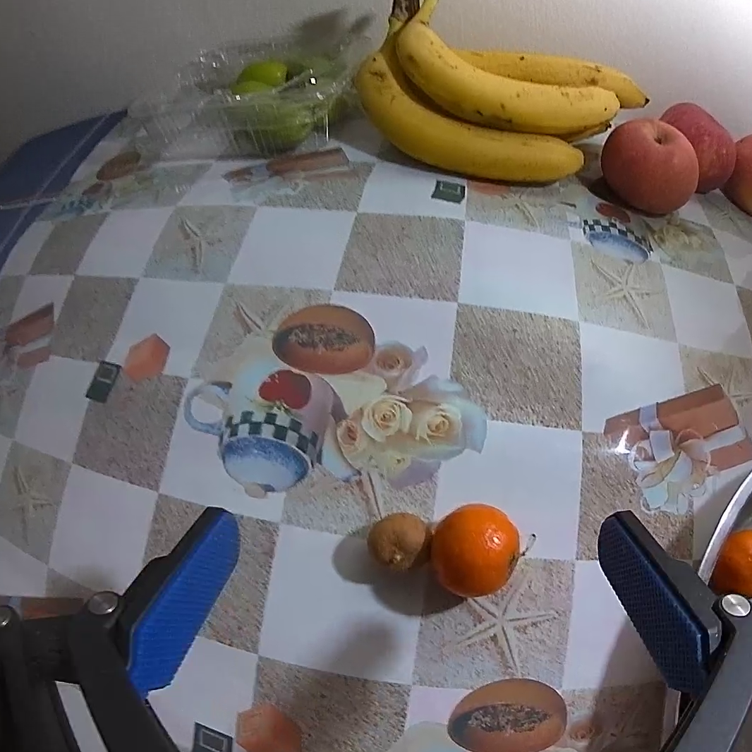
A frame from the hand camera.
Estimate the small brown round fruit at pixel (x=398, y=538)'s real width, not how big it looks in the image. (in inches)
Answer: 0.9 in
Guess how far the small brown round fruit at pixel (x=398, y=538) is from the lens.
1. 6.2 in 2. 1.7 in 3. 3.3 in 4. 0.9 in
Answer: 1
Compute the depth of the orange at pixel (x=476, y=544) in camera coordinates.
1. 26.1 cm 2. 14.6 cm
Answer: 2
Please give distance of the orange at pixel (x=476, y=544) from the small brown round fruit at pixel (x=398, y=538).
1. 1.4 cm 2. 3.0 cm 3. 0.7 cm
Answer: 2
